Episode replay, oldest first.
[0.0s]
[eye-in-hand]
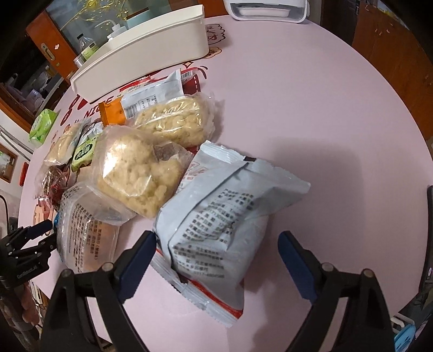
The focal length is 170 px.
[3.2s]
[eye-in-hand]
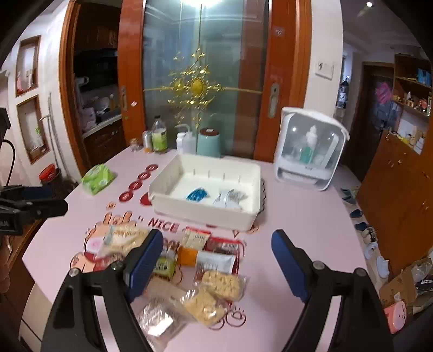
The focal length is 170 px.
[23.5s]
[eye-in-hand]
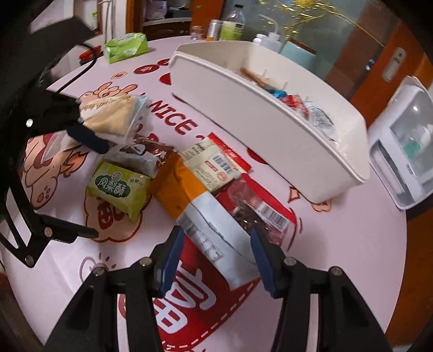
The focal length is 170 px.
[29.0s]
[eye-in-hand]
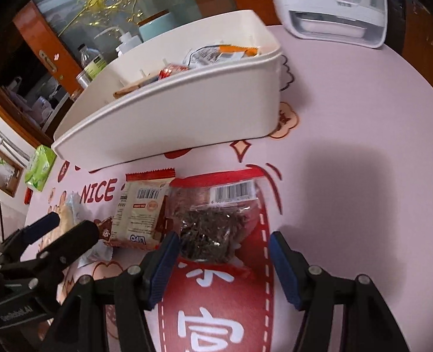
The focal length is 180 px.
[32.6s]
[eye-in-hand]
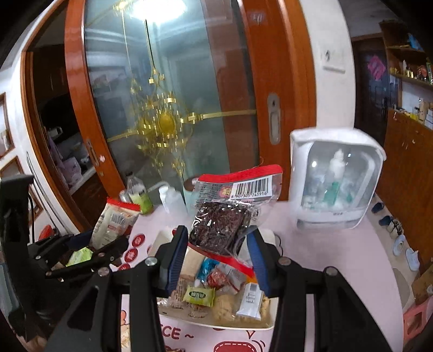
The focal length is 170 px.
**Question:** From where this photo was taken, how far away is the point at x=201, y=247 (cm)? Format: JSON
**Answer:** {"estimate_cm": 11.2}

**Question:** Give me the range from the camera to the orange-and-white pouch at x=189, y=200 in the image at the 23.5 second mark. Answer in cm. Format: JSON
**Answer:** {"estimate_cm": 13.0}

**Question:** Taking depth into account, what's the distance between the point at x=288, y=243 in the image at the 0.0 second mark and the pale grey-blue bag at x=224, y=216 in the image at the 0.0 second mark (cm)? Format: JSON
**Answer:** {"estimate_cm": 4.2}

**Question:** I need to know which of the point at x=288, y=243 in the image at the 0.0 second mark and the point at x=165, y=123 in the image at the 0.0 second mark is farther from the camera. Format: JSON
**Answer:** {"estimate": "point at x=165, y=123 in the image at the 0.0 second mark"}

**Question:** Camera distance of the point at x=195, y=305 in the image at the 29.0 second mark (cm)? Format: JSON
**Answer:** {"estimate_cm": 11.4}

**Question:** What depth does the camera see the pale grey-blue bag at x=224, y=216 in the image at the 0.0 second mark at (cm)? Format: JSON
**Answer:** {"estimate_cm": 8.9}

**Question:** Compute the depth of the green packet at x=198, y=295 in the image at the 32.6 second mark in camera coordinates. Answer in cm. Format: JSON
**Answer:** {"estimate_cm": 30.9}

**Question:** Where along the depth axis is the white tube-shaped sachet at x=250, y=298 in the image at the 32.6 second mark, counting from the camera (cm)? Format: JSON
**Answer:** {"estimate_cm": 27.7}

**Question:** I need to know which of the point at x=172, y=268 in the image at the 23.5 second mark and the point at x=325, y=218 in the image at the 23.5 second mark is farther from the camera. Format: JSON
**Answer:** {"estimate": "point at x=325, y=218 in the image at the 23.5 second mark"}

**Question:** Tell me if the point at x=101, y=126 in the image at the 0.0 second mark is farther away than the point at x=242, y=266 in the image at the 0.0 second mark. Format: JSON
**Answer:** {"estimate": true}

